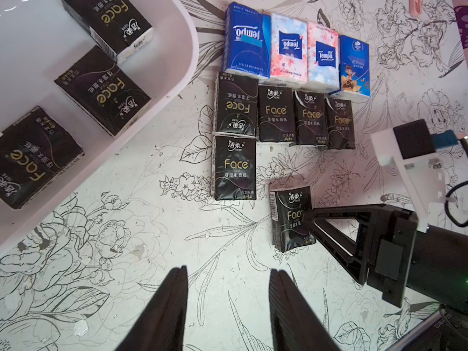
**Question:** Are the gripper fingertips closer than 40 centimetres to the black packet at 18,162?
**Answer:** yep

**Question:** How much should the end effector move right or left, up or down, and forward or back to get to the box at 97,5, in centimetres? Roughly is fine. Don't use digits.
**Answer:** twelve centimetres left, ten centimetres up, eighteen centimetres forward

